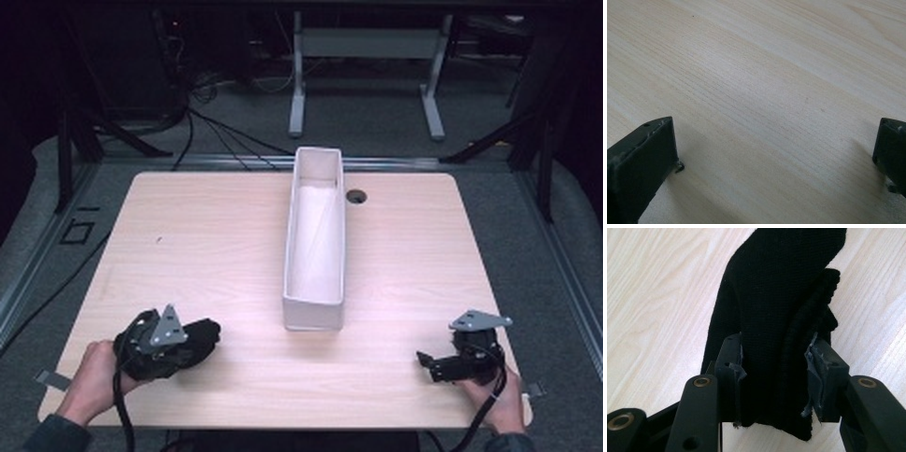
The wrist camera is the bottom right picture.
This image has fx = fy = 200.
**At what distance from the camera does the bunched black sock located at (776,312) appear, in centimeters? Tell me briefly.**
The bunched black sock located at (776,312) sits 8.6cm from the camera.

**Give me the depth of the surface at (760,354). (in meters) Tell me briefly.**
From where the picture was taken, the surface at (760,354) is about 0.089m away.

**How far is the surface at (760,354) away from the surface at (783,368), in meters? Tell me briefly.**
Taking depth into account, the surface at (760,354) and the surface at (783,368) are 0.012m apart.

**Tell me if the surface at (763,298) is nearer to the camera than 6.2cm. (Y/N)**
N

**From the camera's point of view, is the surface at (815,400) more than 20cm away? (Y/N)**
N

